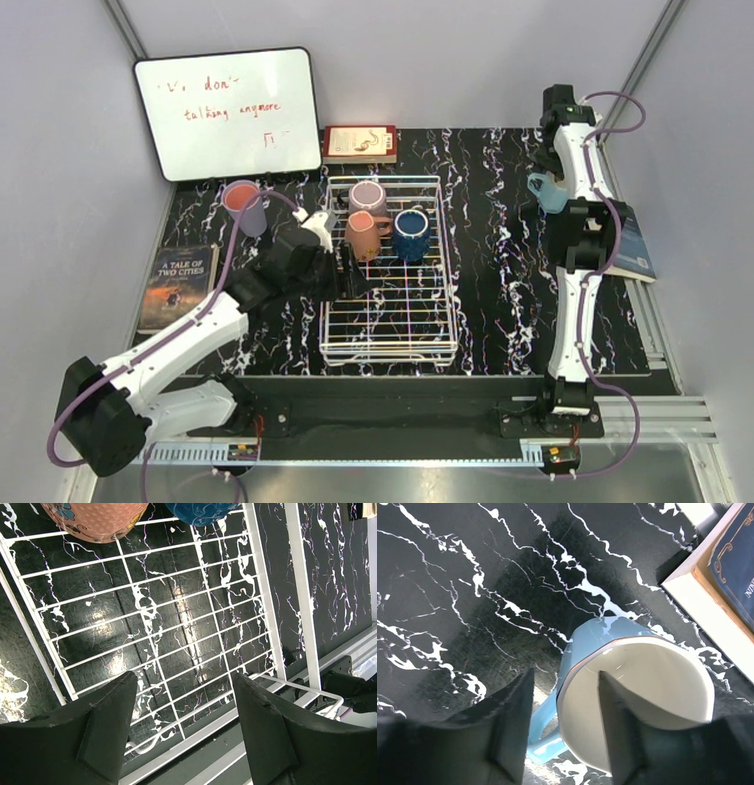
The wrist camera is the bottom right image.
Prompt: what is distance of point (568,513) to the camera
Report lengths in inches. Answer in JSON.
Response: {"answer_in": 7.5}

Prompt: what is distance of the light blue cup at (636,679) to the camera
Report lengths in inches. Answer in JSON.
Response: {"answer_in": 7.7}

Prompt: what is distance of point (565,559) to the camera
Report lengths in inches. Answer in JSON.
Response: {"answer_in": 8.0}

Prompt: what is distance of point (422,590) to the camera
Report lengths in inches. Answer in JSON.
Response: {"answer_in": 8.2}

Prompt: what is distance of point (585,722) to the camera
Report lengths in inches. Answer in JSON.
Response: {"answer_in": 6.2}

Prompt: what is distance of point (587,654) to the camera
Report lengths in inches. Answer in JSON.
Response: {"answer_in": 4.5}

